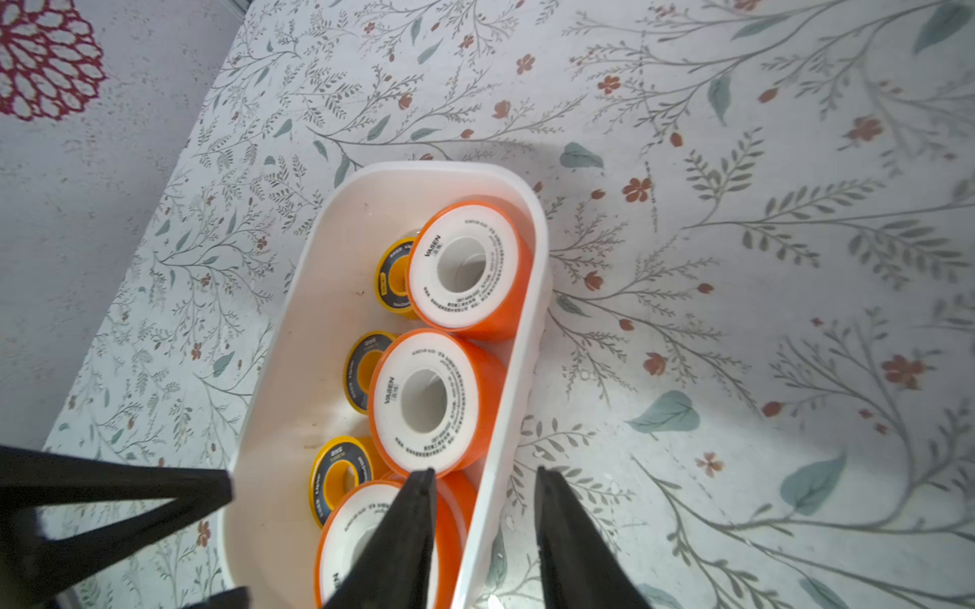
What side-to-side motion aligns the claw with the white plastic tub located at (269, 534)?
133 millimetres to the left.
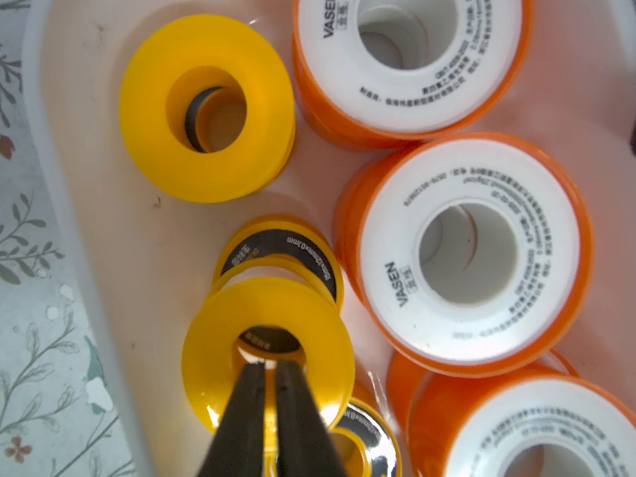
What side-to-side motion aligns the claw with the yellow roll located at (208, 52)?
23 millimetres to the left.
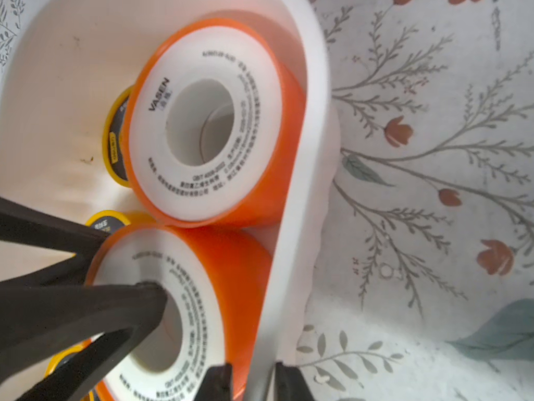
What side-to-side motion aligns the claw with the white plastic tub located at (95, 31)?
77 millimetres to the left.
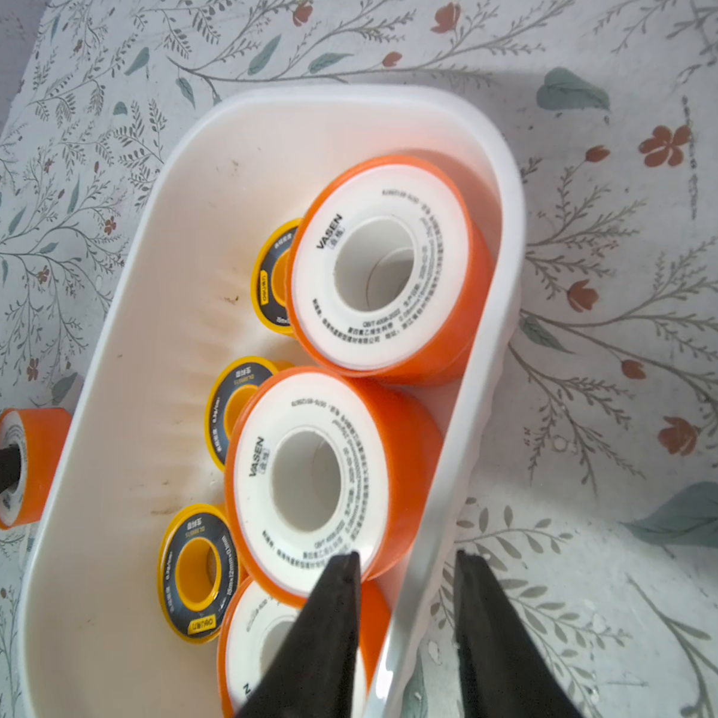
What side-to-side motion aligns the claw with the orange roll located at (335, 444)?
23 millimetres to the left.
